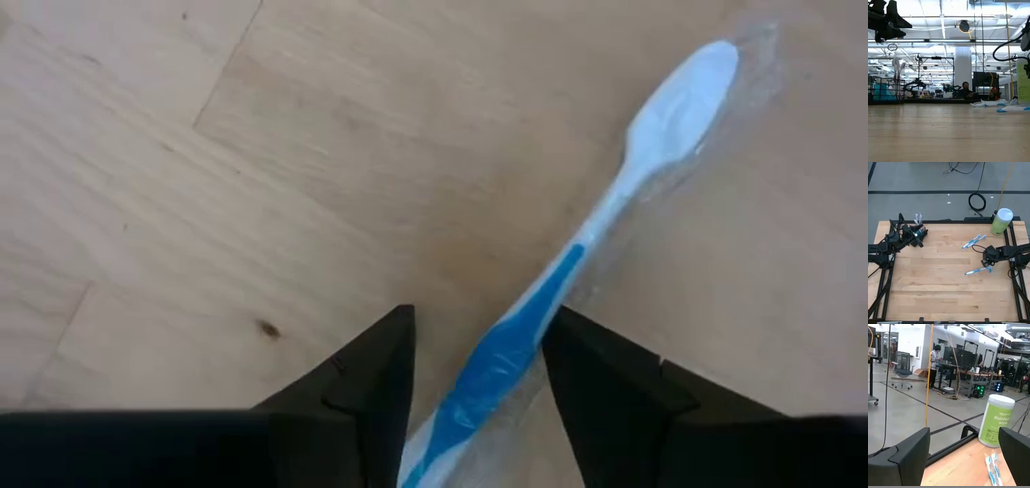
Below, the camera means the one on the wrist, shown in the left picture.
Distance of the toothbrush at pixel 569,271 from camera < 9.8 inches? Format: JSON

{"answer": true}

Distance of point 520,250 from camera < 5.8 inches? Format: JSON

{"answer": true}

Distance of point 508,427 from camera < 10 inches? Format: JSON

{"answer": true}

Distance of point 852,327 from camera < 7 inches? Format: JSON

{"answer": true}

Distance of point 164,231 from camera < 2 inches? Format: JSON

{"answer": false}

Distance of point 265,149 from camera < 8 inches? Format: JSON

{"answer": true}

